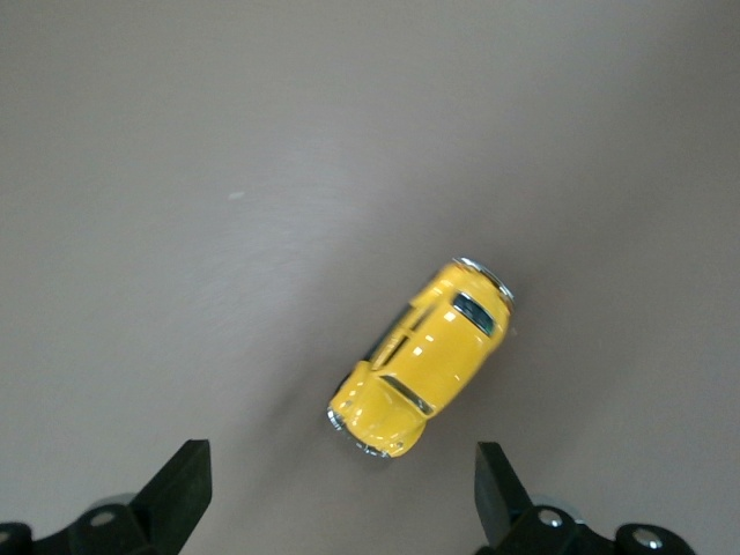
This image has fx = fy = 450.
Q1. How far does the camera sit from the yellow beetle car, in cm? A rough figure will do.
A1. 21 cm

Q2. Is the target, the yellow beetle car, left or right of where the fingers are?
A2. right

Q3. State the up/down offset of the yellow beetle car from the gripper's pointing line in the gripper's frame. In cm, please. A rough figure will do.
A3. up: 3 cm

